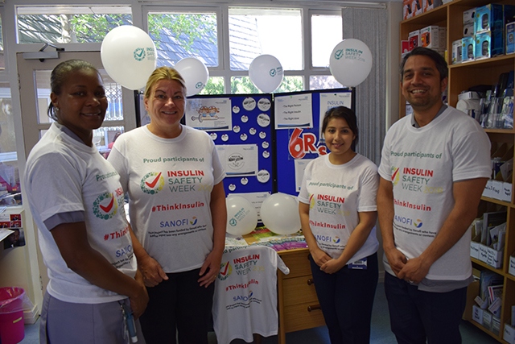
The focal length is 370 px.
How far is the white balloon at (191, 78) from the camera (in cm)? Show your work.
Opposite edges: (182, 58), (198, 93)
True size ~ 26.8 cm
Size in pixels = sqrt((198 - 182)**2 + (93 - 58)**2) = 38 px
Distance = focal length * true size / size in pixels = 370 * 26.8 / 38 = 260.9 cm
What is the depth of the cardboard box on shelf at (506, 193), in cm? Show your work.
Opposite edges: (507, 182), (505, 201)
True size ~ 12.4 cm
Size in pixels = sqrt((507 - 505)**2 + (201 - 182)**2) = 19 px
Distance = focal length * true size / size in pixels = 370 * 12.4 / 19 = 241.5 cm
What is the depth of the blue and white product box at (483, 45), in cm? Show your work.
Opposite edges: (483, 32), (483, 59)
True size ~ 17.6 cm
Size in pixels = 59 - 32 = 27 px
Distance = focal length * true size / size in pixels = 370 * 17.6 / 27 = 241.2 cm
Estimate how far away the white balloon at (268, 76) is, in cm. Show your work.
Opposite edges: (266, 54), (266, 93)
True size ~ 29.7 cm
Size in pixels = 93 - 54 = 39 px
Distance = focal length * true size / size in pixels = 370 * 29.7 / 39 = 281.8 cm
